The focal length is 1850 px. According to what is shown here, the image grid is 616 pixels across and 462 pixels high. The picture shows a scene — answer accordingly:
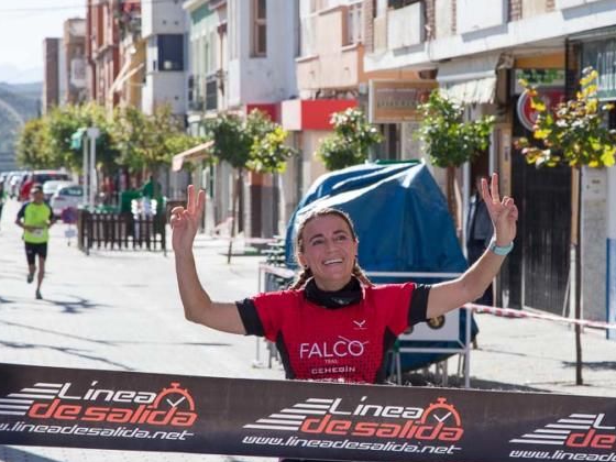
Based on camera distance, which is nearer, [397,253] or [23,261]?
[397,253]

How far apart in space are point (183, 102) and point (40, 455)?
209 feet

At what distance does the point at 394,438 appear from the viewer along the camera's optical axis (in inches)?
239

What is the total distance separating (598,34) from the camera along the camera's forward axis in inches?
846

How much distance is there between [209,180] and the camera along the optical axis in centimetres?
6675

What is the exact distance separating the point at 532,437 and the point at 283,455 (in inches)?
33.3

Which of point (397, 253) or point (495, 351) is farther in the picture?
point (495, 351)

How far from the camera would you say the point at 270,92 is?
52.5 metres

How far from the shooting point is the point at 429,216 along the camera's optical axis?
54.0 feet

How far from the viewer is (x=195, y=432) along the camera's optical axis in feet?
20.6

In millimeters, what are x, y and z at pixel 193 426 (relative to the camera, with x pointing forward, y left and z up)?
(6289, 390, -663)

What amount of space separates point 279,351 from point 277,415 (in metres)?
0.23

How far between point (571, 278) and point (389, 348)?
56.8 ft

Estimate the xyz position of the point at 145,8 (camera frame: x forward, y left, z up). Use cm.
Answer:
(7918, 688, 946)

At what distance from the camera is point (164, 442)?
6311 mm

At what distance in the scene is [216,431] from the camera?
6.27m

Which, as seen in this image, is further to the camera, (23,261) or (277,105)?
(277,105)

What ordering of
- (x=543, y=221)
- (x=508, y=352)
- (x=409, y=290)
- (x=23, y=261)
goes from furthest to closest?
(x=23, y=261)
(x=543, y=221)
(x=508, y=352)
(x=409, y=290)

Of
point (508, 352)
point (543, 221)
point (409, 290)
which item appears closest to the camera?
point (409, 290)

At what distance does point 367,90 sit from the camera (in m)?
36.2

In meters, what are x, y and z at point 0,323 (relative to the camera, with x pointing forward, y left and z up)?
(23.87, 3.94, -1.19)

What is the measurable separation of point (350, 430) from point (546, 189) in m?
19.8

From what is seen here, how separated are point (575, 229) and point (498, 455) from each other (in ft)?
47.5
